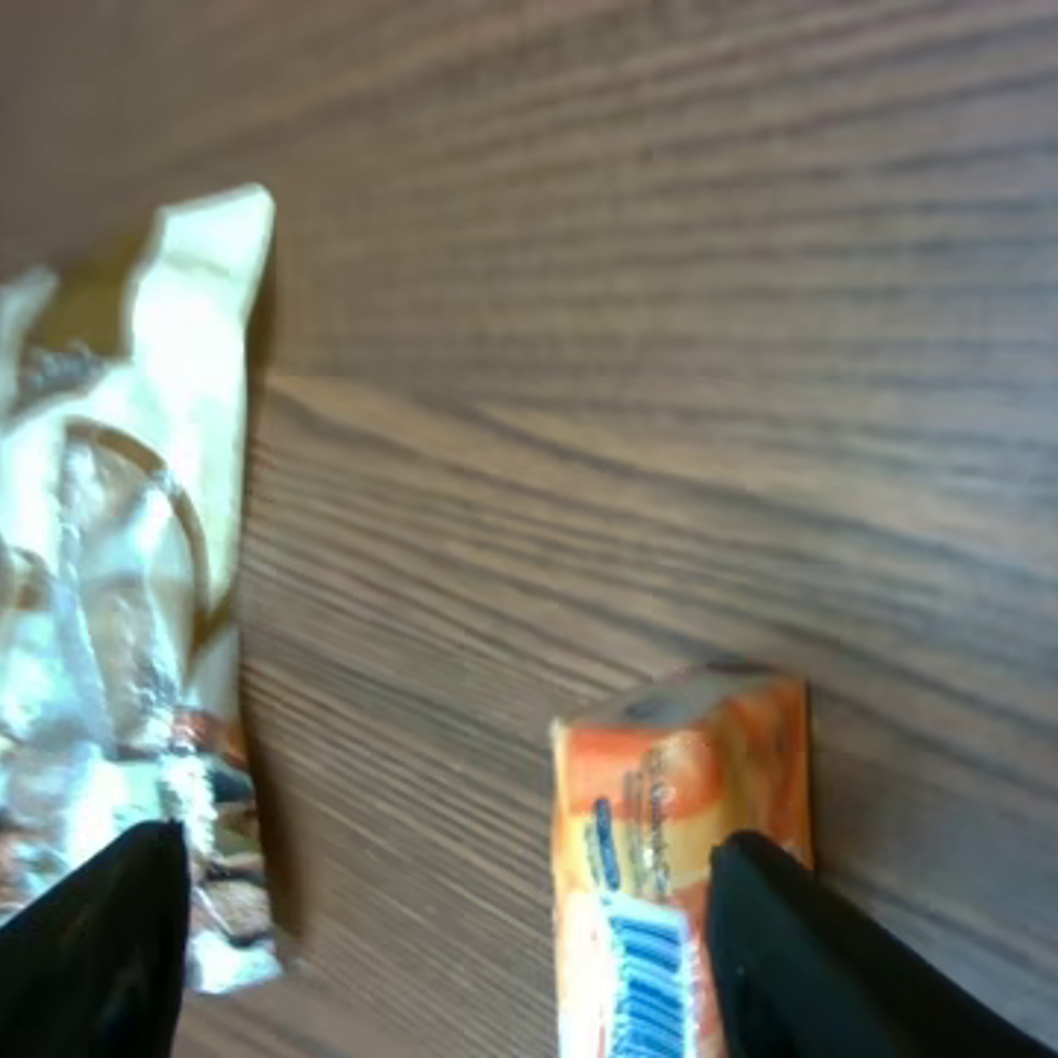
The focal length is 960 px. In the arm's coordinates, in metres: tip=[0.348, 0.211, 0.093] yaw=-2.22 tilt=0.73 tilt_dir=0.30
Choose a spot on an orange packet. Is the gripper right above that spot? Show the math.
Orange packet: pixel (683, 768)
Where the gripper would land: (671, 761)
Offset right in the picture ~ 0.002 m
Offset up in the picture ~ -0.001 m
Picture right, in the arm's axes = (cos(yaw), sin(yaw)) = (cos(-2.22), sin(-2.22)) = (-0.605, -0.797)
Picture up, in the arm's axes = (-sin(yaw), cos(yaw)) = (0.797, -0.605)
Move = offset right * picture right + offset up * picture up = 0.002 * (-0.605, -0.797) + (-0.001) * (0.797, -0.605) = (-0.002, -0.001) m
New position = tip + move = (0.348, 0.211) + (-0.002, -0.001) = (0.346, 0.210) m
Distance to move = sqrt((-0.002)**2 + (-0.001)**2) = 0.002 m
Lined up (within 0.02 m)? 0.002 < 0.02, so yes
